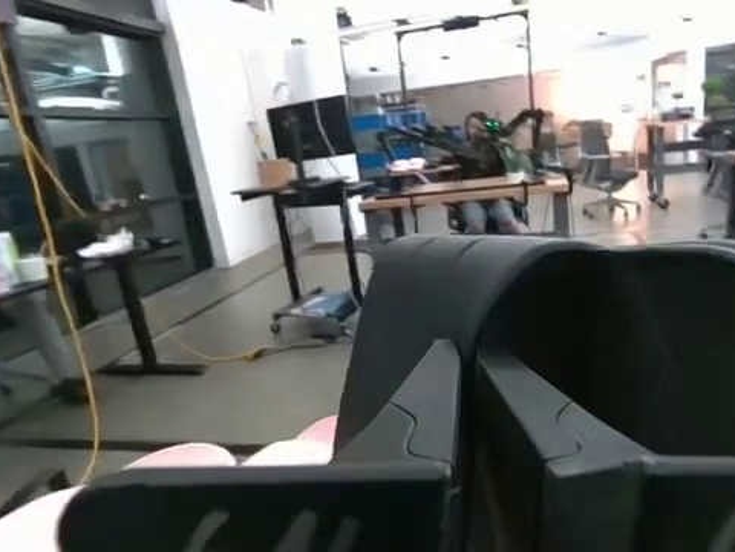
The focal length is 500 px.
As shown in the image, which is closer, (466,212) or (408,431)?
(408,431)

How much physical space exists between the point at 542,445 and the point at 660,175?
456.4cm

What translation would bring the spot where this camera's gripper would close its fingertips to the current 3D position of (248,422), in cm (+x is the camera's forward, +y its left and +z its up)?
(232.9, 57.8, -67.8)

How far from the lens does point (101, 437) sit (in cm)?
252.3

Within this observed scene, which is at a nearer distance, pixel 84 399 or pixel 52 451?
pixel 52 451

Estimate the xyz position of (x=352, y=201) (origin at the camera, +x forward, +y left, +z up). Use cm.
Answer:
(321.4, 8.2, 47.5)

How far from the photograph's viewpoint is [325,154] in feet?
10.044

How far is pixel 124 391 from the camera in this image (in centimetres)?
299.7

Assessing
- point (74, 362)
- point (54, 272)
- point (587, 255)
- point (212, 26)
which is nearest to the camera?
point (587, 255)

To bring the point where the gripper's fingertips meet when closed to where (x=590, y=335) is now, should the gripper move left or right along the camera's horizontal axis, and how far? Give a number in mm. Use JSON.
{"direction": "right", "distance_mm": 42}

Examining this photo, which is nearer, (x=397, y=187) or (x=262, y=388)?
(x=262, y=388)

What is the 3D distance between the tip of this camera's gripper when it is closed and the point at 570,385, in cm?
4.9

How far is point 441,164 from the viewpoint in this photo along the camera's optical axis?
3.212 m

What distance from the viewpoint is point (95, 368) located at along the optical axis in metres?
3.318

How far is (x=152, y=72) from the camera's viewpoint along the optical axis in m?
4.759

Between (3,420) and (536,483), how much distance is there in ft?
11.427

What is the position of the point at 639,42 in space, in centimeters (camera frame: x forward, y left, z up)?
(380.4, -221.5, 191.0)

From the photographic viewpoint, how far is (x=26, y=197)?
372.1cm

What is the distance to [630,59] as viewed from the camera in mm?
3858

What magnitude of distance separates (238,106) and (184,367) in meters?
3.075

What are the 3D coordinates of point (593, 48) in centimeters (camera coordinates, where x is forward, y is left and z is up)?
(394.9, -188.8, 190.5)

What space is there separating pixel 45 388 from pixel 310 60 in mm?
3525

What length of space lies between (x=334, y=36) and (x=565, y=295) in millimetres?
5164

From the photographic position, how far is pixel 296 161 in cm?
304.9

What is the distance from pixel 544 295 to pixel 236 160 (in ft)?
17.577

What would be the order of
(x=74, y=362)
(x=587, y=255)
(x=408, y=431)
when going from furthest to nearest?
(x=74, y=362) > (x=587, y=255) > (x=408, y=431)

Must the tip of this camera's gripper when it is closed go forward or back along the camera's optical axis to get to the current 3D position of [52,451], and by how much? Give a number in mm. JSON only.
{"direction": "forward", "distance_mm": 2367}
